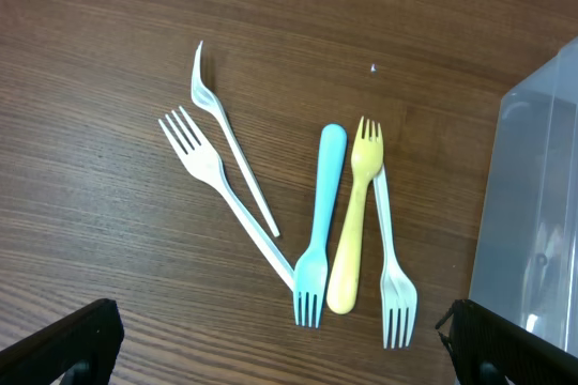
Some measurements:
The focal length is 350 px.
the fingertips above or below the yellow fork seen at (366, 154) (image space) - Below
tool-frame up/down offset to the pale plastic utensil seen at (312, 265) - 4 in down
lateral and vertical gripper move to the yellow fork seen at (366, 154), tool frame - 3 in right / 1 in down
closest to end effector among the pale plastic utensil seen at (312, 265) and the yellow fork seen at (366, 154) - The pale plastic utensil
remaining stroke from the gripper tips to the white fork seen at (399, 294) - 5 in
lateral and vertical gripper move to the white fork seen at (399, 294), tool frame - 3 in right / 4 in down
